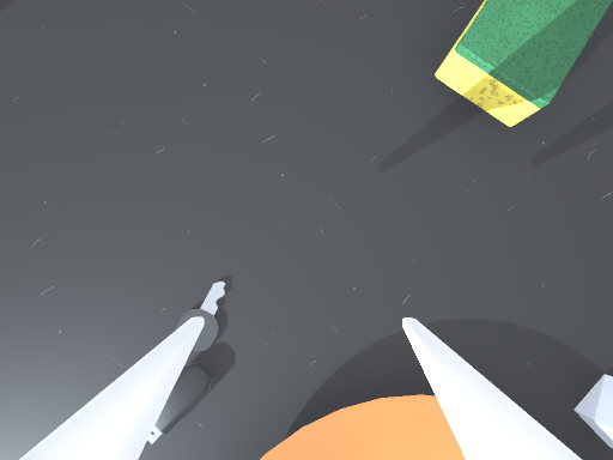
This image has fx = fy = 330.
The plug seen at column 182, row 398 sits nine centimetres from the gripper's fingertips.
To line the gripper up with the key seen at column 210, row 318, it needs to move five centimetres left.
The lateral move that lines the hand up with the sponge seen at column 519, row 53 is twelve centimetres right.
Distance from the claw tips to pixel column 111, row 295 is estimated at twelve centimetres.
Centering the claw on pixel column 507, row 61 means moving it eleven centimetres right and eleven centimetres up.
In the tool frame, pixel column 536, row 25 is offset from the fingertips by thirteen centimetres right, thirteen centimetres up and eight centimetres forward.
